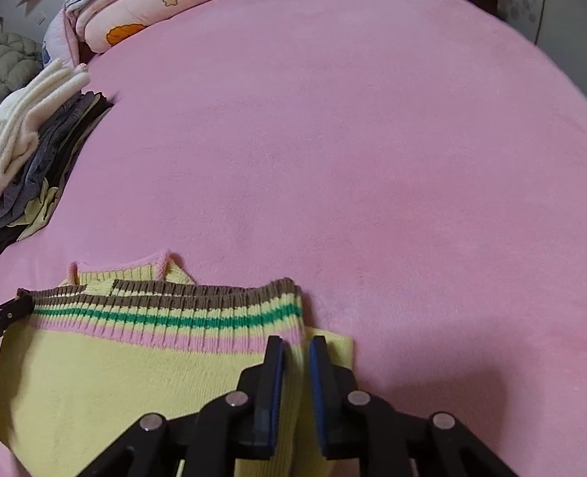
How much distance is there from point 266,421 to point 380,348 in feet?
0.270

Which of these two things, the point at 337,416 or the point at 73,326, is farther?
the point at 73,326

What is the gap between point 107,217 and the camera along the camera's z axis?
229 millimetres

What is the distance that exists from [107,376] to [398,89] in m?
0.332

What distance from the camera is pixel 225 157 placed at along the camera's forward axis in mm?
225

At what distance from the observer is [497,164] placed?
167 mm

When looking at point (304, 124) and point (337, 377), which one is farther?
point (304, 124)

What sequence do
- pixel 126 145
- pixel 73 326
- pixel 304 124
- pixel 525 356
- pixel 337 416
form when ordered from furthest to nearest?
pixel 126 145
pixel 304 124
pixel 73 326
pixel 525 356
pixel 337 416

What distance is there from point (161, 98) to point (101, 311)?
12.23 inches

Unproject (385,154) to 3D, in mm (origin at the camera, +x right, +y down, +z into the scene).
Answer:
(66, -62, 190)

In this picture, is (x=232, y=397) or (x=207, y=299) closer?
(x=232, y=397)

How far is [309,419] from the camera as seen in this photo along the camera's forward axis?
10.0cm

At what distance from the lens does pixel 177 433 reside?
2.29 inches

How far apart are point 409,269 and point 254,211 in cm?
10.6

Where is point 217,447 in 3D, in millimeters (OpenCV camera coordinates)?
(-18, 49, 51)

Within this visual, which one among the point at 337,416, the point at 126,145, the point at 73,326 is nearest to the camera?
the point at 337,416

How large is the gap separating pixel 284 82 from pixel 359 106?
0.315ft

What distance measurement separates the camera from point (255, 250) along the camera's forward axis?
6.78 inches

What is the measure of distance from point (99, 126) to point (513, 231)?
21.29 inches

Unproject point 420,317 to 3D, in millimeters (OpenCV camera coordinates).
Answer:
(66, 40, 130)

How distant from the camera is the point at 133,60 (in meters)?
0.525

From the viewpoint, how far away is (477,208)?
0.502 feet

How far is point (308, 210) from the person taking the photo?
0.178m
